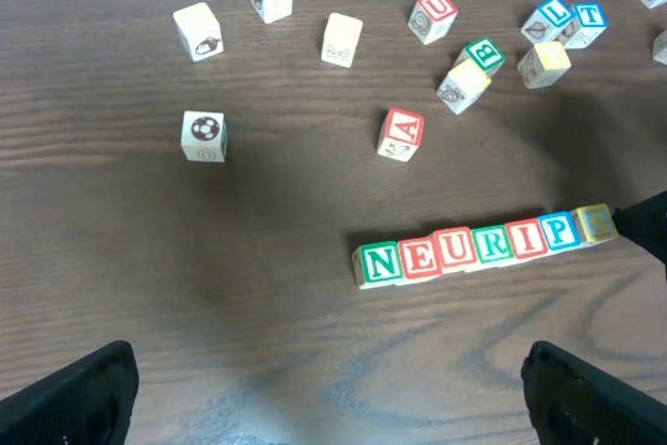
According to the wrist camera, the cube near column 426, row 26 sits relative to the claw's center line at 7.3 centimetres up.
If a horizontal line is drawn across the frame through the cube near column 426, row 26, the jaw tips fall below it.
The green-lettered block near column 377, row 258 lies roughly 20.5 centimetres from the fingertips.
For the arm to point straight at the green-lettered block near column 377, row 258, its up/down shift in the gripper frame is 8.2 centimetres down.
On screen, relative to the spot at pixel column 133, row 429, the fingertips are higher.
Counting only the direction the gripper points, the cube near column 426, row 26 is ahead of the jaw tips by 35.3 centimetres.
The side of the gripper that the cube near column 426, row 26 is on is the right.
